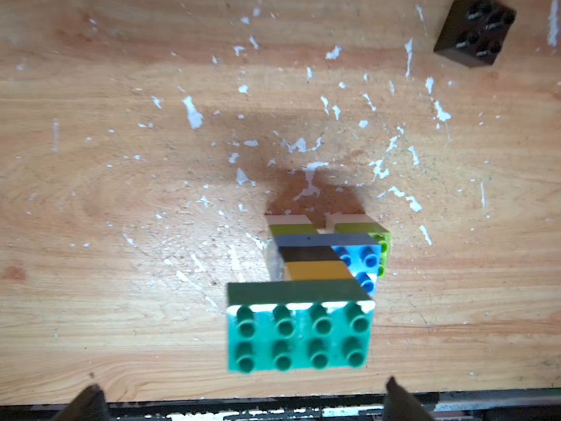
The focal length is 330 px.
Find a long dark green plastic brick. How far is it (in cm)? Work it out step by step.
Pixel: (313, 335)
Edges: (228, 328), (371, 324)
Apparent size = √((371 - 228)² + (328 - 324)²) = 143 px
True size ≈ 6.1 cm
Depth = focal length × true size / apparent size = 330 × 6.1 / 143 = 14.1 cm
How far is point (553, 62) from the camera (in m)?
0.231
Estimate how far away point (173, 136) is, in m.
0.227
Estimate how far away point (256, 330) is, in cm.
13.6
